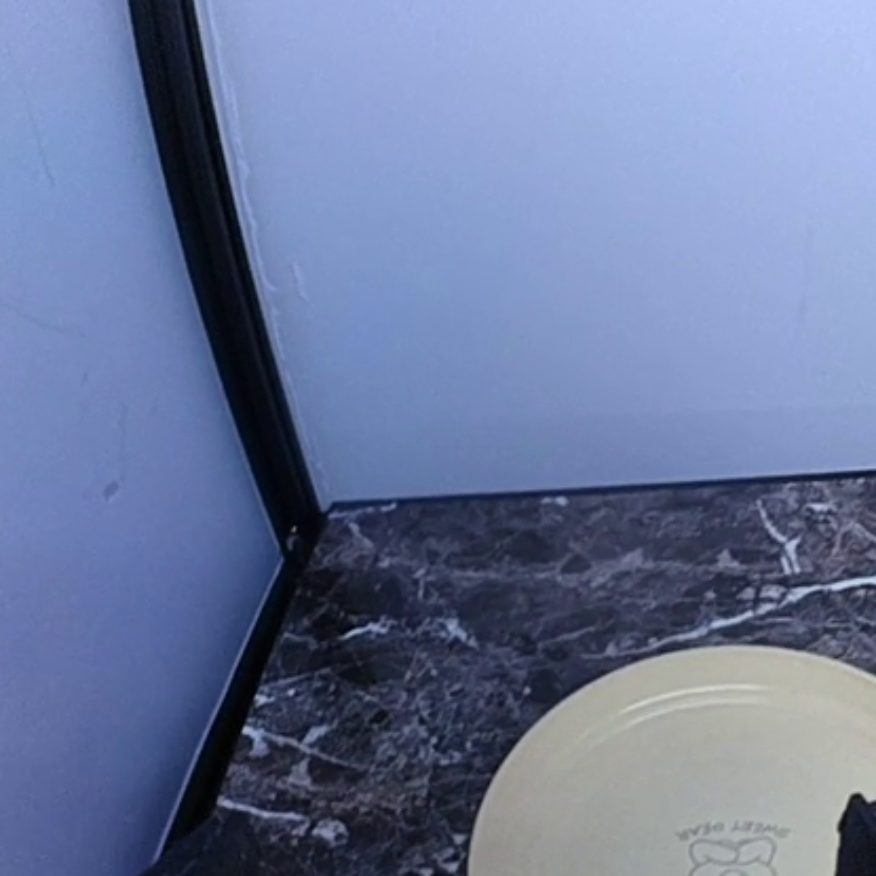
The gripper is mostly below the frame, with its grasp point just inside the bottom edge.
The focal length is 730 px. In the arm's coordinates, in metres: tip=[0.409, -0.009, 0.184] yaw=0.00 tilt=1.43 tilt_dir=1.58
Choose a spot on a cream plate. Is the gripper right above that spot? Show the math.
Cream plate: pixel (657, 836)
Going straight down, the gripper lands: below the picture
Offset right in the picture ≈ 0.031 m
Offset up in the picture ≈ 0.094 m
Picture right, in the arm's axes = (cos(yaw), sin(yaw)) = (cos(0.00), sin(0.00)) = (1.000, 0.000)
Picture up, in the arm's axes = (-sin(yaw), cos(yaw)) = (0.000, 1.000)
Move = offset right · picture right + offset up · picture up = 0.031 · (1.000, 0.000) + 0.094 · (0.000, 1.000) = (0.031, 0.094) m
Goal = tip + move = (0.409, -0.009) + (0.031, 0.094) = (0.440, 0.085) m
Distance to move = √(0.031² + 0.094²) = 0.099 m
Lined up (within 0.02 m)? 0.099 ≥ 0.02, so no
